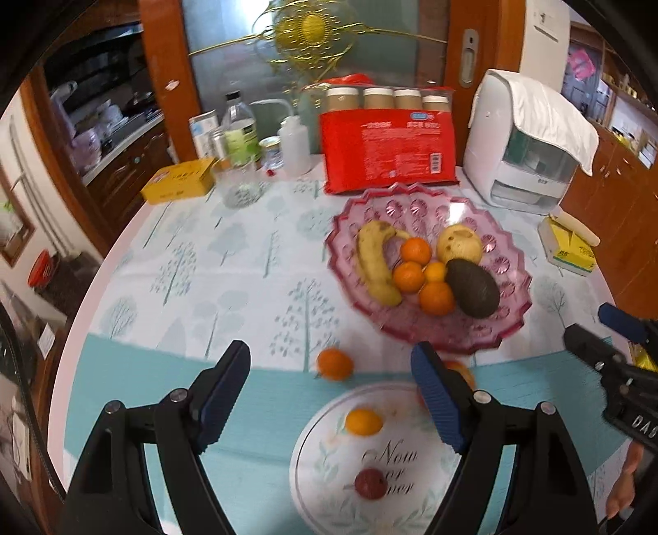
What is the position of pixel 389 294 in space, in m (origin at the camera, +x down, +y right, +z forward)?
(0.017, 0.069, 0.275)

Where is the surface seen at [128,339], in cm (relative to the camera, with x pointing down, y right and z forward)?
(9.3, -30.4, 29.1)

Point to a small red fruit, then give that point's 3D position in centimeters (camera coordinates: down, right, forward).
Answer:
[370, 484], at (18.7, 4.0, 17.2)

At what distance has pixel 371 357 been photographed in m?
0.28

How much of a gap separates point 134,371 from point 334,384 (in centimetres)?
28.1

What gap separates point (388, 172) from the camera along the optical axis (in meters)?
0.43

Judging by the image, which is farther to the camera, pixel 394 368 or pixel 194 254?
pixel 194 254

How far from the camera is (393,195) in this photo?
370 mm

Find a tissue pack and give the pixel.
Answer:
(570, 247)

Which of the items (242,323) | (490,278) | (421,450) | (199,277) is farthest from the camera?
(199,277)

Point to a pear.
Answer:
[459, 244]

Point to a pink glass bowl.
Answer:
(415, 208)

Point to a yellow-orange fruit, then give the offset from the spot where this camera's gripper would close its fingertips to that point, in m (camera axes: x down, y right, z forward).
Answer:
[364,422], offset (0.104, 0.036, 0.084)

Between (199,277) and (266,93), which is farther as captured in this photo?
(266,93)

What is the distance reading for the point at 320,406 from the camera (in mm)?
250

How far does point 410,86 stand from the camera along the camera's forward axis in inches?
18.18

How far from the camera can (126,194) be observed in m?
1.06

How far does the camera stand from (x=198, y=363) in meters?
0.28

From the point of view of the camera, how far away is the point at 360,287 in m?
0.28

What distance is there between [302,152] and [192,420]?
52.4 centimetres

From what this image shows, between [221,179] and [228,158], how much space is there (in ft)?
0.51

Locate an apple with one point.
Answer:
(463, 371)

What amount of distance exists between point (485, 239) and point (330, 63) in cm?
49.0
